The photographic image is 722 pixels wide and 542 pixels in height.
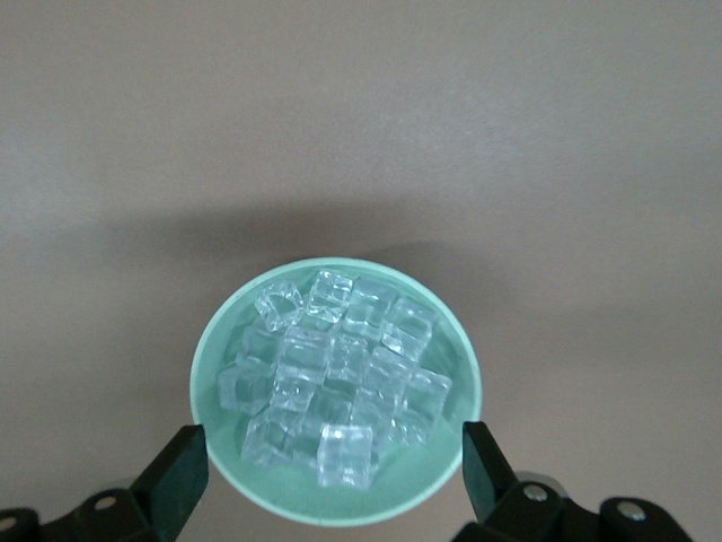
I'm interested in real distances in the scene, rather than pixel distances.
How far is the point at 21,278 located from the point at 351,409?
204 millimetres

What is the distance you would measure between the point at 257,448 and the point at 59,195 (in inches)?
6.97

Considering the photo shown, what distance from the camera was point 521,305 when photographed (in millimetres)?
250

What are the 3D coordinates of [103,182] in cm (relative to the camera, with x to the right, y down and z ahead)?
(-14.4, -5.0, 23.9)

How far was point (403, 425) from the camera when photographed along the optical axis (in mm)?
224

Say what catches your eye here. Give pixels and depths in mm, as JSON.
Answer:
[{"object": "bowl", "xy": [226, 452], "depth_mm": 217}]

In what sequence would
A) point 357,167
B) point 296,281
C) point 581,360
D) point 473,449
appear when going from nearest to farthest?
point 473,449, point 296,281, point 357,167, point 581,360

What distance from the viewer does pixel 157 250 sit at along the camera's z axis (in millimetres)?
246

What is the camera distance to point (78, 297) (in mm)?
252

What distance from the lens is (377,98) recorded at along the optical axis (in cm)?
22.9

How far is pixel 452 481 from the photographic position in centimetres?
27.4

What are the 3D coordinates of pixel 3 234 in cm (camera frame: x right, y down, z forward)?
(-20.4, -2.2, 24.5)

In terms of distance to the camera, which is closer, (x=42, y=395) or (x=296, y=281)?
(x=296, y=281)

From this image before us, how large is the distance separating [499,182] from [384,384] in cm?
12.4

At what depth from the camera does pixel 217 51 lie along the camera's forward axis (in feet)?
0.74

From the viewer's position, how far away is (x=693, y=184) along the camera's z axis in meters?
0.24

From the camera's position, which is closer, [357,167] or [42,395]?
[357,167]

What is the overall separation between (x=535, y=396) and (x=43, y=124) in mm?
317
